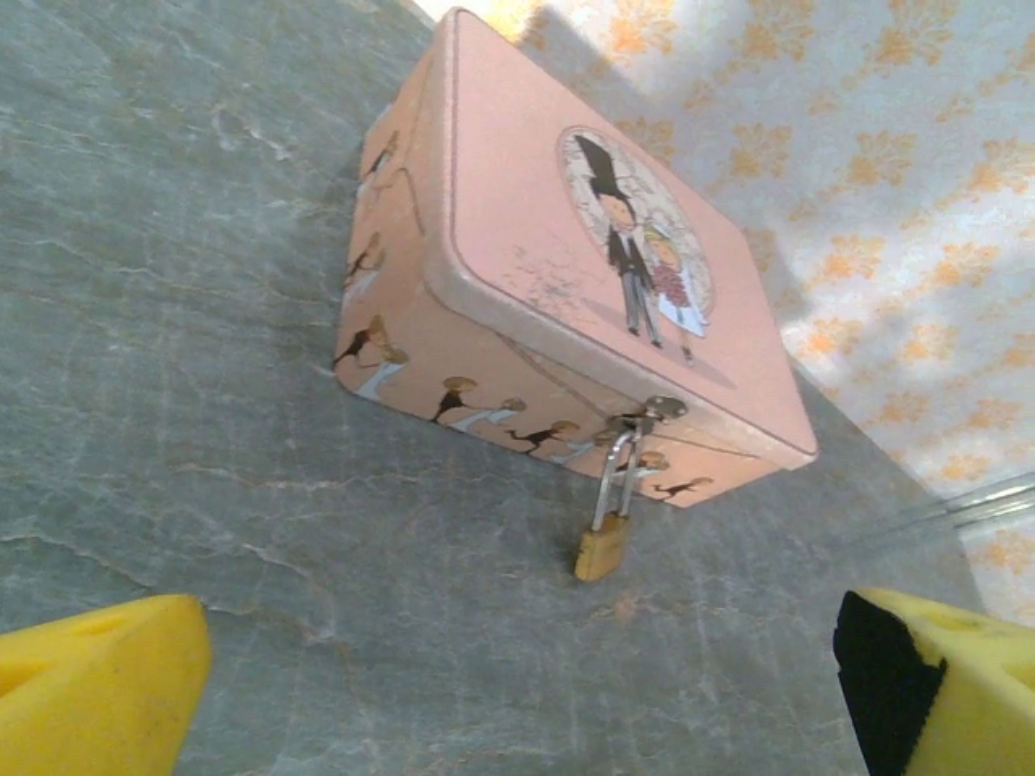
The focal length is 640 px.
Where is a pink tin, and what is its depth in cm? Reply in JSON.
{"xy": [534, 210], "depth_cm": 25.6}
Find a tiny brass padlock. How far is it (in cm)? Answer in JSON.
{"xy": [600, 555], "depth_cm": 29.2}
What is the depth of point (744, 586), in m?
0.391
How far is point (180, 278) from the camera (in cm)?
23.5
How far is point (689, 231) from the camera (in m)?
0.360
